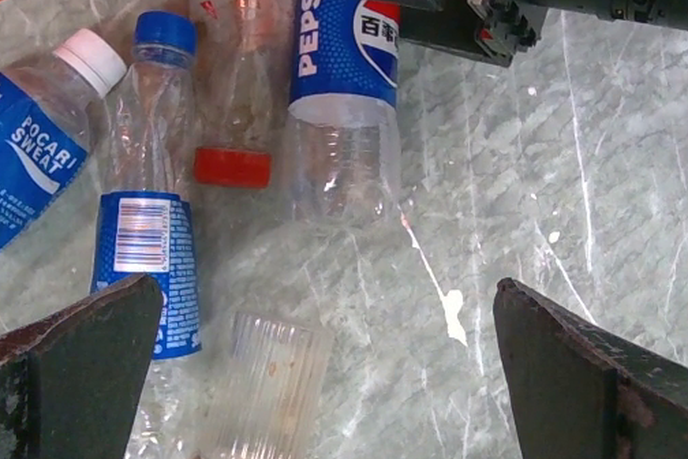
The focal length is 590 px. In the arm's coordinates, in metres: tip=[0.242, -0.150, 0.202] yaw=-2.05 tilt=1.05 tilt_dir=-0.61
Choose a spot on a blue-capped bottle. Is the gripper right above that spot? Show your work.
Blue-capped bottle: pixel (144, 213)
Going straight down, the gripper lands at: (264, 298)
Gap right in the picture ≈ -0.060 m
Gap up in the picture ≈ 0.036 m
Picture right, in the arm's axes = (cos(yaw), sin(yaw)) = (cos(-2.05), sin(-2.05)) = (-0.461, -0.887)
Picture up, in the arm's axes = (-sin(yaw), cos(yaw)) = (0.887, -0.461)
Move = gap right · picture right + gap up · picture up = -0.060 · (-0.461, -0.887) + 0.036 · (0.887, -0.461) = (0.060, 0.037) m
Goal = tip + move = (0.242, -0.150) + (0.060, 0.037) = (0.302, -0.113) m
Distance to move = √(0.060² + 0.037²) = 0.070 m
Lined up (within 0.02 m)? 0.070 ≥ 0.02, so no
